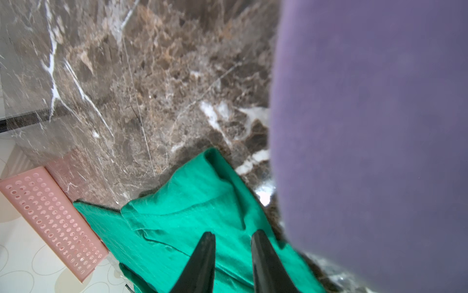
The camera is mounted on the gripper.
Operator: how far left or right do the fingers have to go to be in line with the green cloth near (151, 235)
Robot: Left 0.098 m.
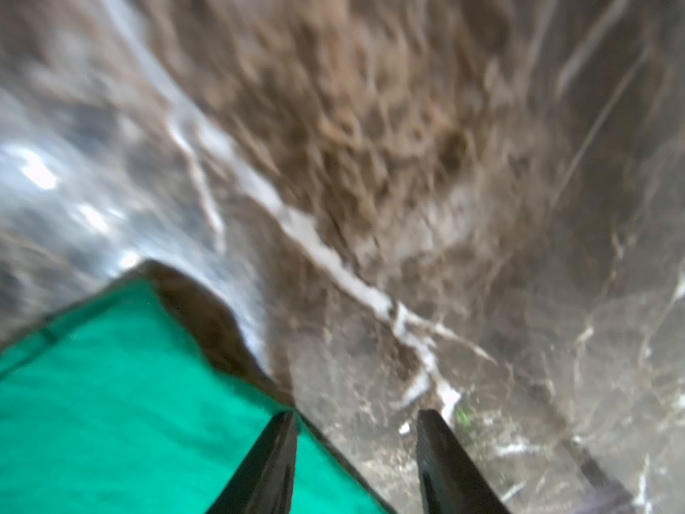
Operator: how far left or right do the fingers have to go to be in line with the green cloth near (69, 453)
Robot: Left 0.086 m.
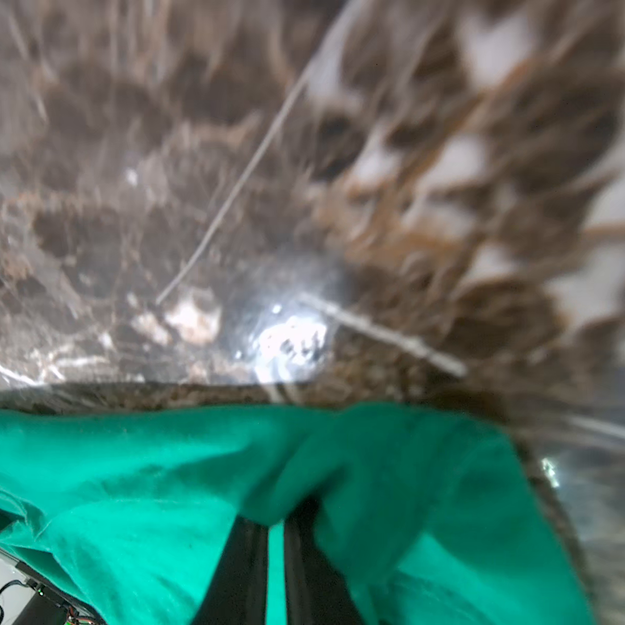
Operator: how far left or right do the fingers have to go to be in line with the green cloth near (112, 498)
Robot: Left 0.069 m.
